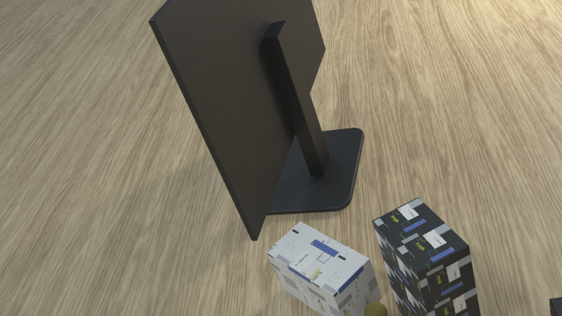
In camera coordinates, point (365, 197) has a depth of 914mm.
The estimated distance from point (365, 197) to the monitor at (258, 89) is 259mm.
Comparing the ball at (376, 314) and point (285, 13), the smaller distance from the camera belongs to the ball at (376, 314).
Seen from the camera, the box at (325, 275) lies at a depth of 704mm.
